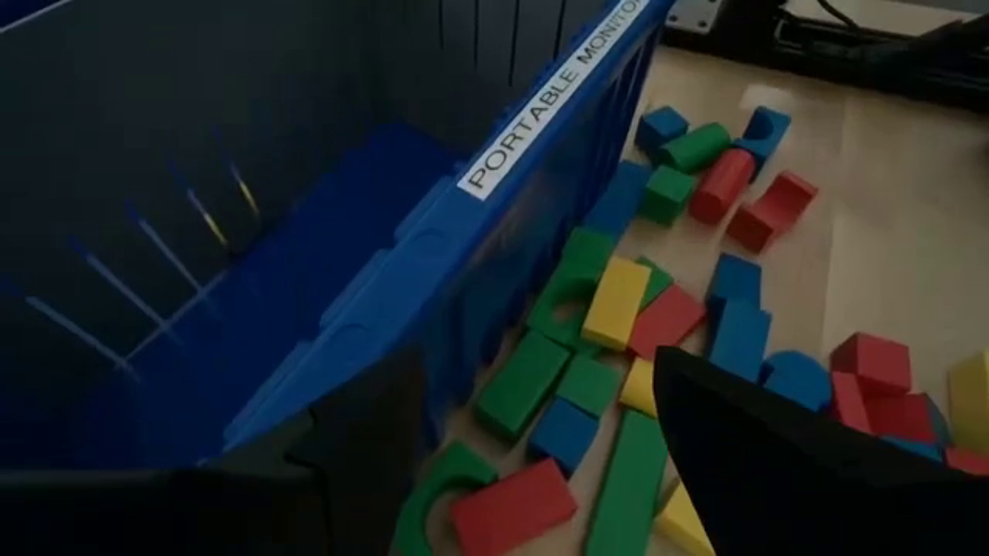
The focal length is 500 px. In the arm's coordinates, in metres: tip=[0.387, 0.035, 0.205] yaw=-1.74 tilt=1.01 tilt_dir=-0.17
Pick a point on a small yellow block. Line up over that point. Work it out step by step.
Small yellow block: pixel (612, 311)
Where the gripper would land: (520, 536)
Offset right in the image ≈ 0.061 m
Offset up in the image ≈ 0.127 m
Image right, in the arm's axes = (cos(yaw), sin(yaw)) = (cos(-1.74), sin(-1.74)) = (-0.168, -0.986)
Image up, in the arm's axes = (-sin(yaw), cos(yaw)) = (0.986, -0.168)
Move = offset right · image right + offset up · image up = 0.061 · (-0.168, -0.986) + 0.127 · (0.986, -0.168) = (0.115, -0.081) m
Goal = tip + move = (0.387, 0.035) + (0.115, -0.081) = (0.502, -0.046) m
Length of the move = √(0.115² + (-0.081)²) = 0.141 m
Lined up to begin with (within 0.02 m)? 0.141 ≥ 0.02, so no
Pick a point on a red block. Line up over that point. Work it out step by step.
Red block: pixel (671, 315)
Where the gripper would land: (520, 536)
Offset right in the image ≈ 0.103 m
Offset up in the image ≈ 0.133 m
Image right, in the arm's axes = (cos(yaw), sin(yaw)) = (cos(-1.74), sin(-1.74)) = (-0.168, -0.986)
Image up, in the arm's axes = (-sin(yaw), cos(yaw)) = (0.986, -0.168)
Move = offset right · image right + offset up · image up = 0.103 · (-0.168, -0.986) + 0.133 · (0.986, -0.168) = (0.114, -0.124) m
Goal = tip + move = (0.387, 0.035) + (0.114, -0.124) = (0.501, -0.089) m
Length of the move = √(0.114² + (-0.124)²) = 0.168 m
Lined up to begin with (within 0.02 m)? 0.168 ≥ 0.02, so no
